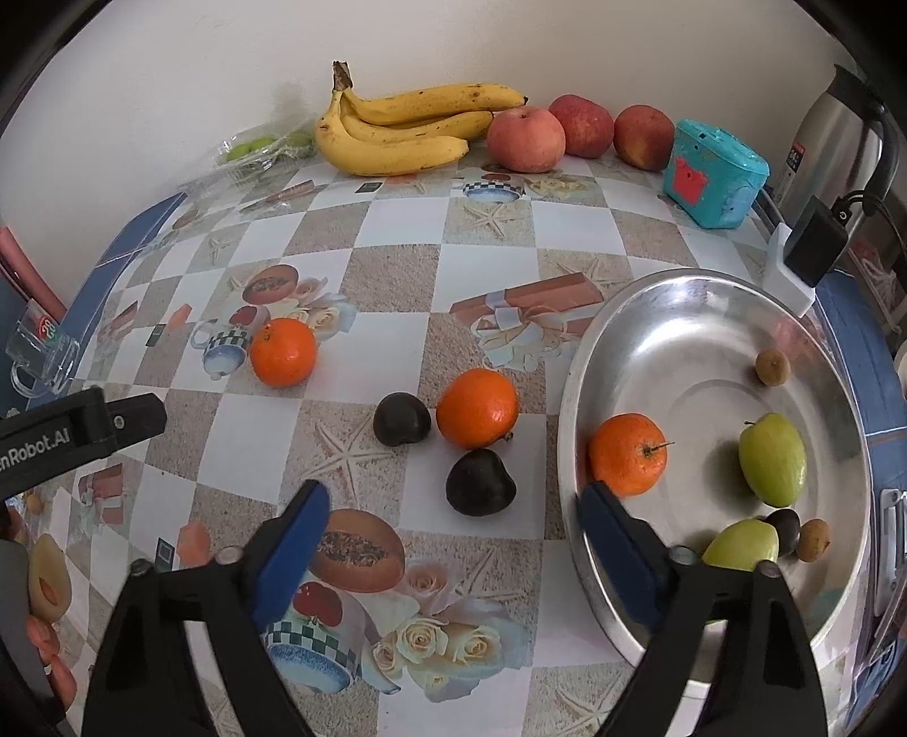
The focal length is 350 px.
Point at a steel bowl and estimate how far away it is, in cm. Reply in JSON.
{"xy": [669, 351], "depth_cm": 17.4}
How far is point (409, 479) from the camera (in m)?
0.16
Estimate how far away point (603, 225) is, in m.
0.23
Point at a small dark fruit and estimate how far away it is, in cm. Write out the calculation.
Pixel: (480, 485)
Endpoints: (449, 502), (506, 469)
Apparent span = √((506 − 449)² + (502 − 469)²) = 66 px
Physical span ≈ 2.7 cm
Depth = focal length × physical span ÷ apparent span = 350 × 2.7 ÷ 66 = 14.3 cm
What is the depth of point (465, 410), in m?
0.14
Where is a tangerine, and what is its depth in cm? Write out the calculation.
Pixel: (477, 410)
Endpoints: (457, 445), (499, 374)
Apparent span = √((499 − 457)² + (445 − 374)²) = 82 px
Physical span ≈ 3.5 cm
Depth = focal length × physical span ÷ apparent span = 350 × 3.5 ÷ 82 = 14.9 cm
